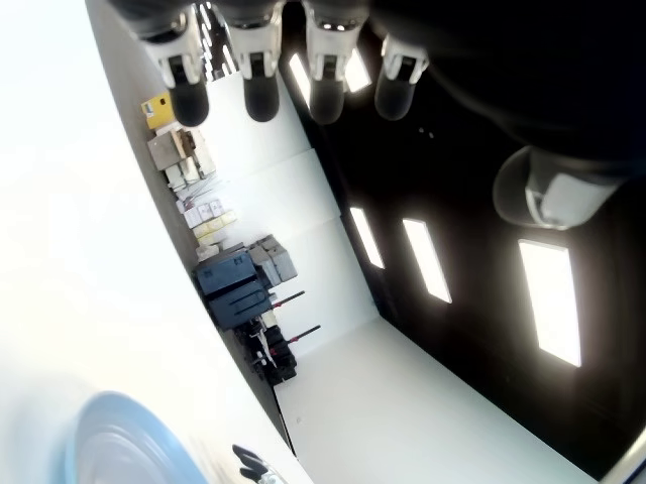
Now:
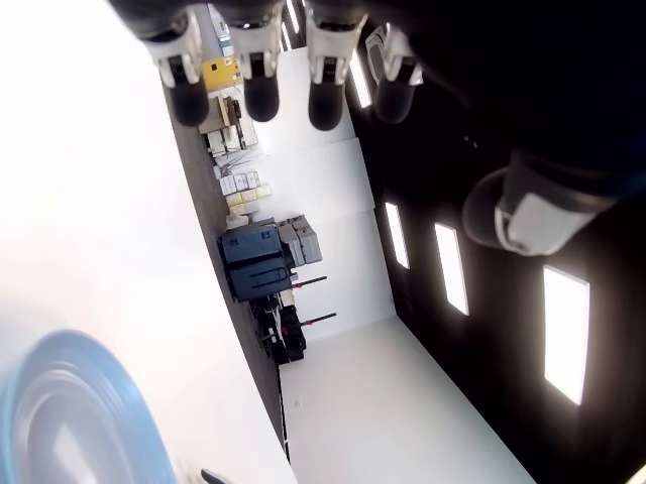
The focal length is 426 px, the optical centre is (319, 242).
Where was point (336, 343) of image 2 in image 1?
[326, 354]
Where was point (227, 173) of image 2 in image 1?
[190, 206]
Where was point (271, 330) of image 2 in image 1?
[259, 353]
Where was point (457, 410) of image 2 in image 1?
[459, 397]
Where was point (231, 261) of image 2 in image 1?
[209, 293]
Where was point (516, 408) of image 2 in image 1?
[517, 384]
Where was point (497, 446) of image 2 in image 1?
[506, 424]
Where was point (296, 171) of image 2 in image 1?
[256, 192]
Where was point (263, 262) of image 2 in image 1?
[241, 288]
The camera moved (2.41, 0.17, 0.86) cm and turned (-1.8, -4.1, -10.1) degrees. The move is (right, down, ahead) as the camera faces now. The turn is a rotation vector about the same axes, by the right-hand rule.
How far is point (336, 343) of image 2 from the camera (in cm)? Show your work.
Match in image 1: (326, 354)
Lens distortion: small
Corrected for the turn = (326, 354) rotated by (1.8, 4.1, 10.1) degrees = (338, 342)
Shift in x = 338 − 336 = 2 px, too small to triangulate
Estimated depth ≈ 826.0 cm
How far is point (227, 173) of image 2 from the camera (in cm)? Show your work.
Match in image 1: (190, 206)
Lens distortion: small
Corrected for the turn = (190, 206) rotated by (1.8, 4.1, 10.1) degrees = (231, 174)
Shift in x = 231 − 227 = 4 px, too small to triangulate
Estimated depth ≈ 763.7 cm
